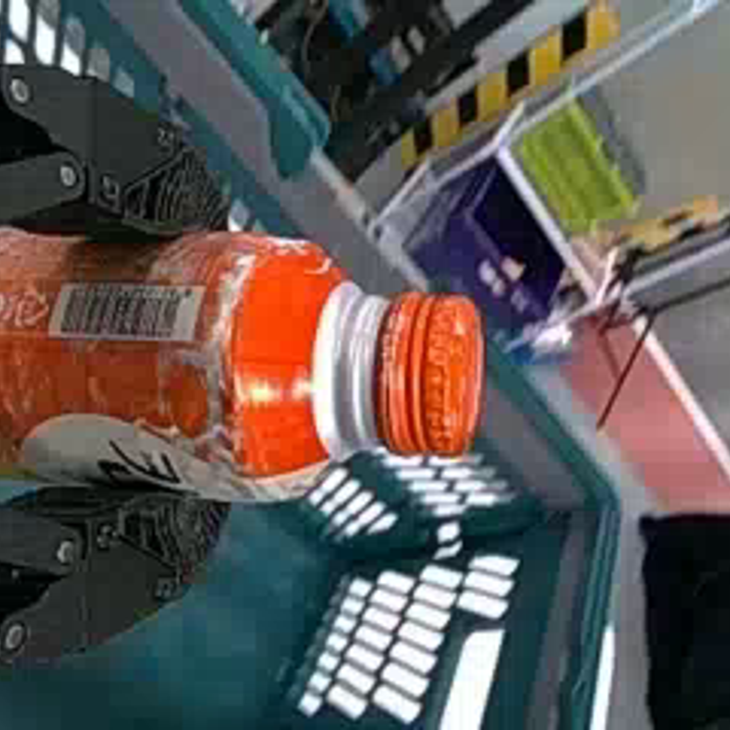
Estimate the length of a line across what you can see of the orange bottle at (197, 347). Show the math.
Real size ≈ 5.5 cm
Edge pixels: (195, 490), (199, 235)
Size in the image = √((199 - 195)² + (490 - 235)²) = 255 px
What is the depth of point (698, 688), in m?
2.166
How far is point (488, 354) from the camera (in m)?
0.335
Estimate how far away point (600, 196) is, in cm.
173.2
